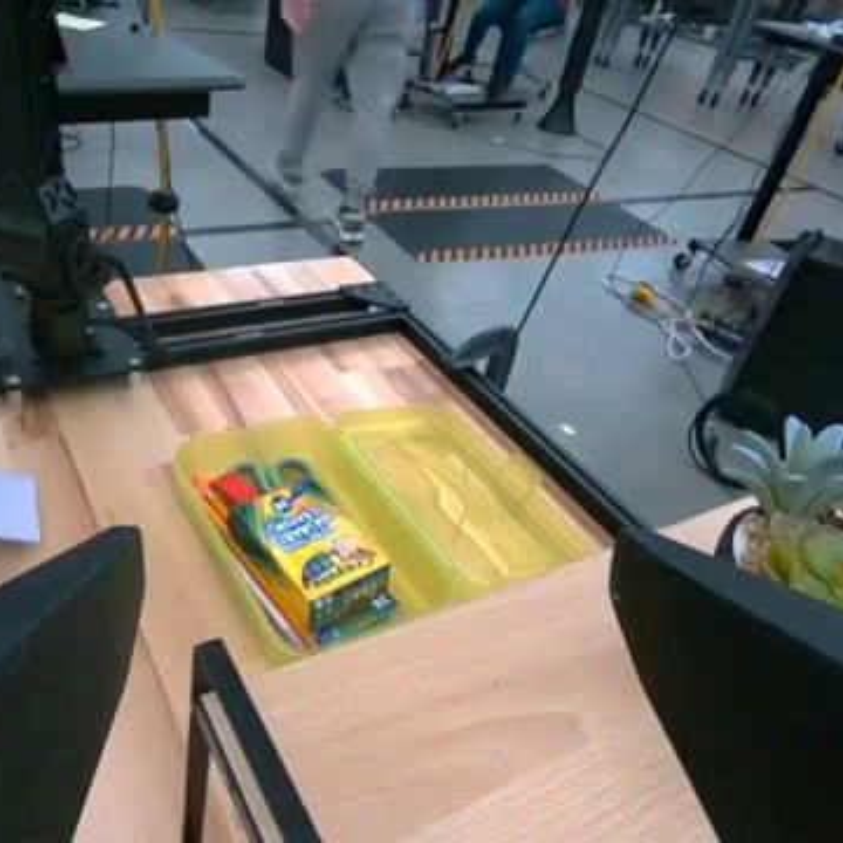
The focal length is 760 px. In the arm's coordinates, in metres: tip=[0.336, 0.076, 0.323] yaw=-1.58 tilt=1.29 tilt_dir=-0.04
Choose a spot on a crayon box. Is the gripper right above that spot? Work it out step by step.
Crayon box: pixel (319, 558)
Going straight down, the gripper lands: below the image
Offset right in the image ≈ 0.025 m
Offset up in the image ≈ 0.289 m
Image right, in the arm's axes = (cos(yaw), sin(yaw)) = (cos(-1.58), sin(-1.58)) = (-0.009, -1.000)
Image up, in the arm's axes = (-sin(yaw), cos(yaw)) = (1.000, -0.009)
Move = offset right × image right + offset up × image up = 0.025 × (-0.009, -1.000) + 0.289 × (1.000, -0.009) = (0.289, -0.028) m
Goal = tip + move = (0.336, 0.076) + (0.289, -0.028) = (0.625, 0.048) m
Length of the move = √(0.289² + (-0.028)²) = 0.290 m
Lined up (within 0.02 m)? 0.290 ≥ 0.02, so no
